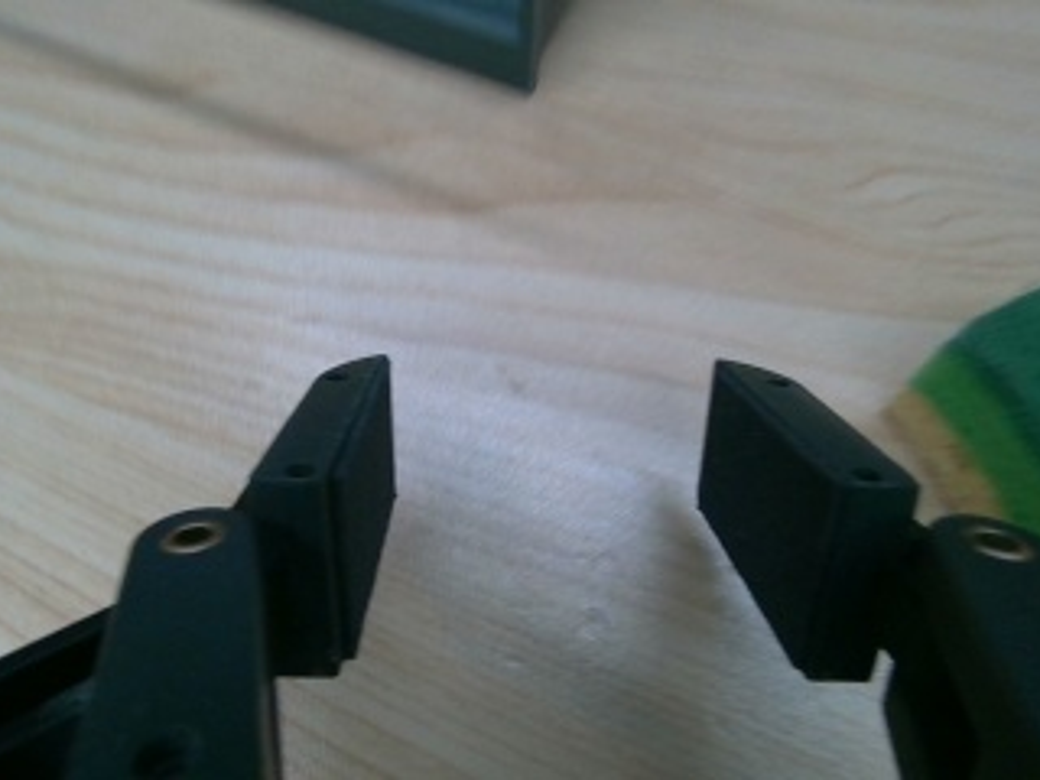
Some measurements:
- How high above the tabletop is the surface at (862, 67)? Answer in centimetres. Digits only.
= 0.0
